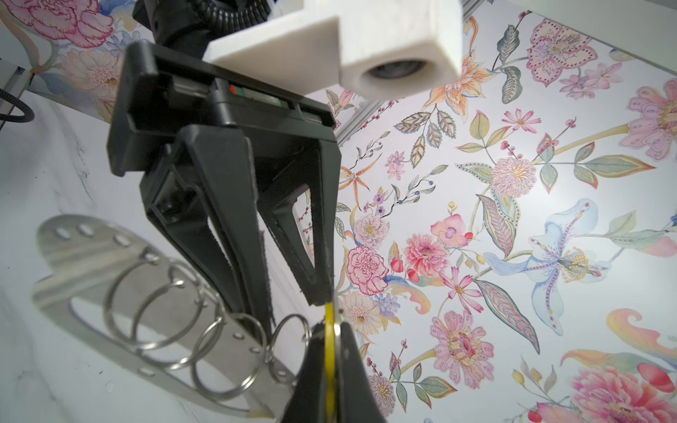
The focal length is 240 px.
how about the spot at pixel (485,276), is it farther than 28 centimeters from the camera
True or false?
True
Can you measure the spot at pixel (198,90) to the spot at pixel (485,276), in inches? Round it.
They're about 27 inches apart.
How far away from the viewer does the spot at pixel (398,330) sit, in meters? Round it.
About 0.67 meters.
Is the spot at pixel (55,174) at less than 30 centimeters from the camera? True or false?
False
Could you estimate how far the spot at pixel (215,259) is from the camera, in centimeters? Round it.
Its depth is about 11 centimeters.
